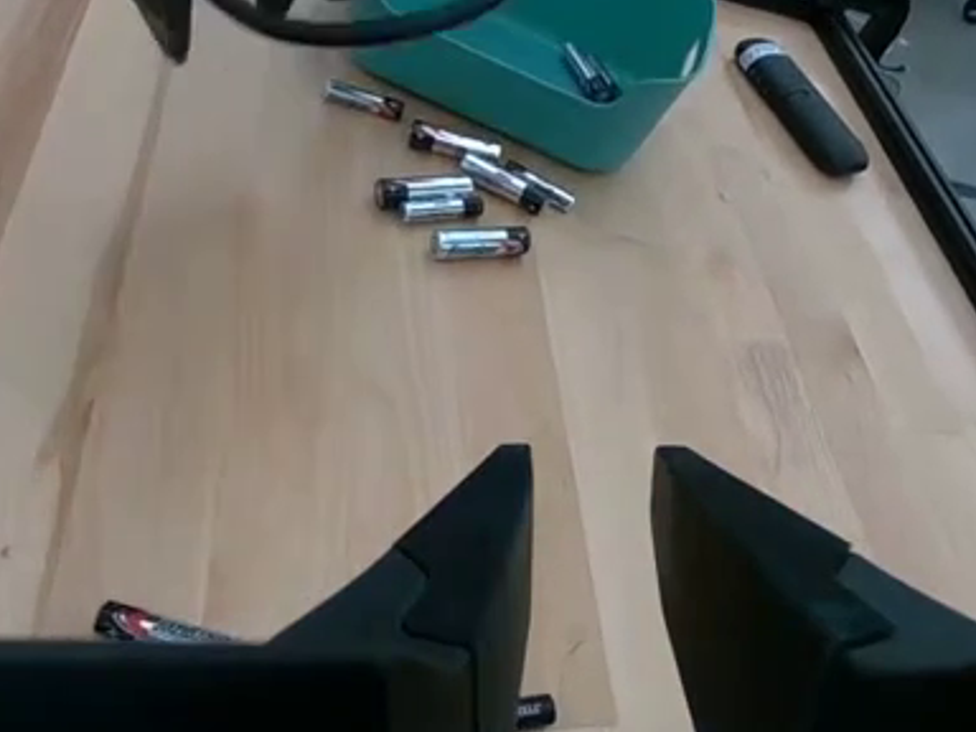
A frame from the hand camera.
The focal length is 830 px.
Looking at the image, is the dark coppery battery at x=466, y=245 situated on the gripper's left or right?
Left

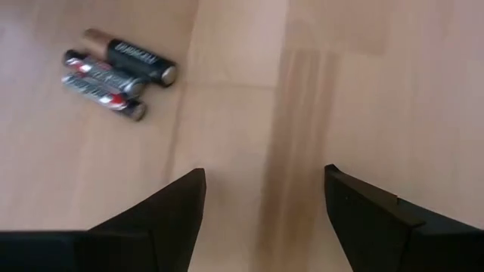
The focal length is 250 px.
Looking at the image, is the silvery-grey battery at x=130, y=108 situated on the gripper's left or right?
Left

